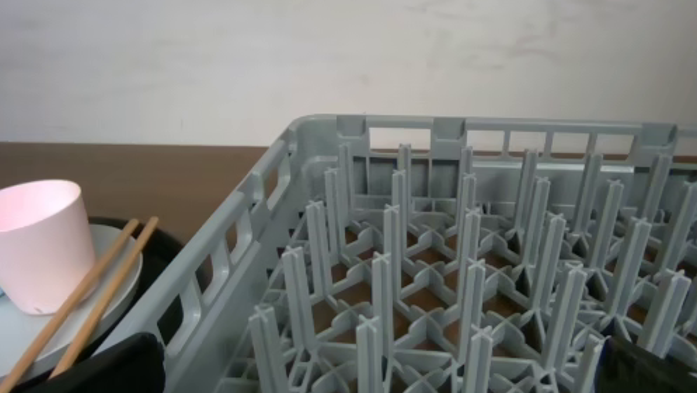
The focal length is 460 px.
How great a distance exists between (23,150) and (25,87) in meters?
0.092

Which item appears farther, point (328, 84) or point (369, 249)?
point (328, 84)

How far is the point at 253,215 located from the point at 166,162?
1.142 feet

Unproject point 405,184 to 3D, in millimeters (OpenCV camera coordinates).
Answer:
(53, -11, 414)

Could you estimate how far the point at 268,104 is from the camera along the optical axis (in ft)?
2.069

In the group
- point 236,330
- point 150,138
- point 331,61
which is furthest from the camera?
point 150,138

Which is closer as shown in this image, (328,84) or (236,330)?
(236,330)

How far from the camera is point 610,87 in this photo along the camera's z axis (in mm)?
542

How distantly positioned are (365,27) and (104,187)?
375mm

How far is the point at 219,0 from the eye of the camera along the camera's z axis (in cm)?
57.5

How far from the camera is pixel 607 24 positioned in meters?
0.509

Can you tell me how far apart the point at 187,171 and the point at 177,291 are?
38.3 centimetres

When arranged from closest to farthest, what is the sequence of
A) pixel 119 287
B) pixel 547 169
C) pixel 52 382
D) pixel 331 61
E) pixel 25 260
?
pixel 52 382 → pixel 25 260 → pixel 119 287 → pixel 547 169 → pixel 331 61

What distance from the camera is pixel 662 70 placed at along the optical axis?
52.1cm

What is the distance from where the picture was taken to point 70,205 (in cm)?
33.9

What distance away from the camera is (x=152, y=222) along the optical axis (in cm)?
41.8

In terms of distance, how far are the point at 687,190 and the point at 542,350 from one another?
0.575 ft

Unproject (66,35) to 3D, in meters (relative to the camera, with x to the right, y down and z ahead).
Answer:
(-0.379, -0.217, 0.632)

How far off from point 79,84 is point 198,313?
546 mm

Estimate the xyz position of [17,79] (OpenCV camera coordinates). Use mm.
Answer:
(-473, -168, 677)

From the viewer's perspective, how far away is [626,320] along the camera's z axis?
0.299m

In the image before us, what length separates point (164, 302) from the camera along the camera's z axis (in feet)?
0.759

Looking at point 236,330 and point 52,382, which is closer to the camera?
point 52,382
